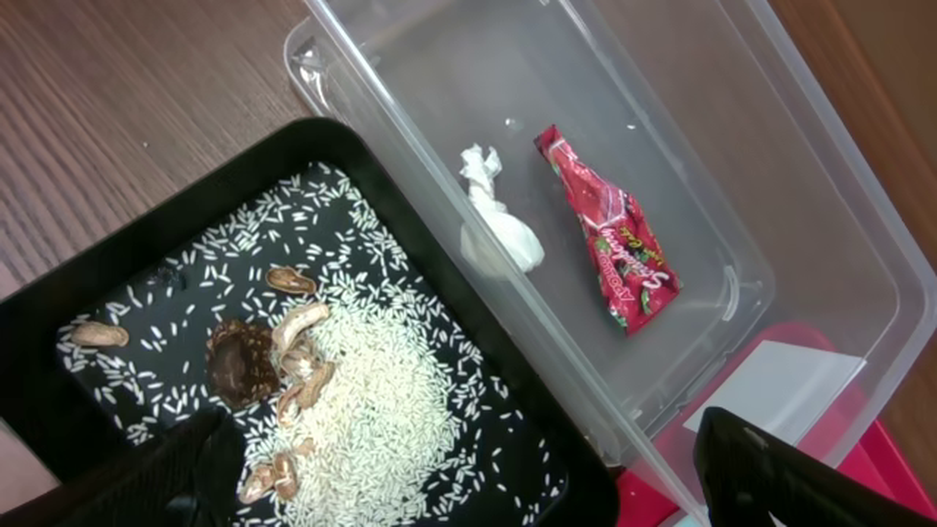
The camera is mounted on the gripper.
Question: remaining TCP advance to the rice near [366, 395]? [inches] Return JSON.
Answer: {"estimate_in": 5.1}

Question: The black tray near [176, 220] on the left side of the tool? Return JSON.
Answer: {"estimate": true}

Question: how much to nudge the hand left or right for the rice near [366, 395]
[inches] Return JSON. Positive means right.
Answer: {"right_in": -2.2}

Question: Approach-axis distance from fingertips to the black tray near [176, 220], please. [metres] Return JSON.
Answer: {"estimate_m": 0.138}

